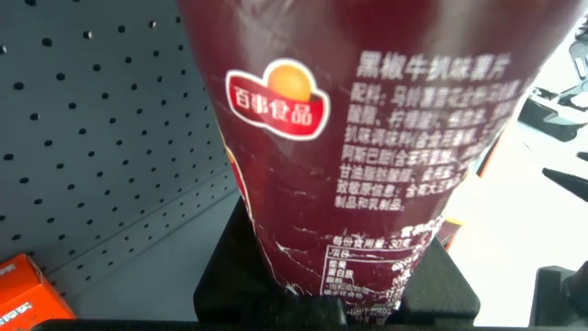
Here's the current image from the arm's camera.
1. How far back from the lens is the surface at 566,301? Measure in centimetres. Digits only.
35.4
